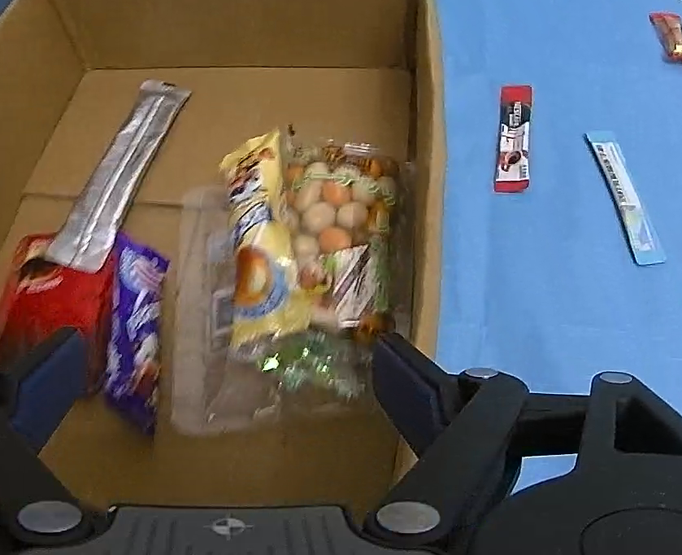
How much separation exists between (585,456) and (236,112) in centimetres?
36.9

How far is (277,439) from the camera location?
11.26 inches

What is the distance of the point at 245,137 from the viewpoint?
0.390 m

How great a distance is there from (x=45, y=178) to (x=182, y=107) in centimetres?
11.0

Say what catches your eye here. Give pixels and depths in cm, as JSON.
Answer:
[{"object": "blue fan-print sheet", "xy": [642, 344], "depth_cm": 31.9}]

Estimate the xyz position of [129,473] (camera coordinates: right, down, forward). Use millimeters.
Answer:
(-100, 100, 279)

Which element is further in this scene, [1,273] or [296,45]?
[296,45]

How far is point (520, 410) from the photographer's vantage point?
0.091 metres

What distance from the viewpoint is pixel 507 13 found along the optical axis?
470 millimetres

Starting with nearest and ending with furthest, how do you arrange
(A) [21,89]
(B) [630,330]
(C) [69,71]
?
(B) [630,330], (A) [21,89], (C) [69,71]

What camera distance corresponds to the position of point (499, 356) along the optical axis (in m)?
0.328

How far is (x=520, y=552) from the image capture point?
57mm

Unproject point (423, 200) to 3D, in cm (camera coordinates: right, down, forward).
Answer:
(3.4, -3.0, 24.5)

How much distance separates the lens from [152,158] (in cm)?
37.7

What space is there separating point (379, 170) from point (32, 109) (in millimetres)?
247

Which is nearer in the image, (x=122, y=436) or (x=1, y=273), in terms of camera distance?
(x=122, y=436)

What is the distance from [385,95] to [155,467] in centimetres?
27.4

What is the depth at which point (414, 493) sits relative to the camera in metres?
0.068
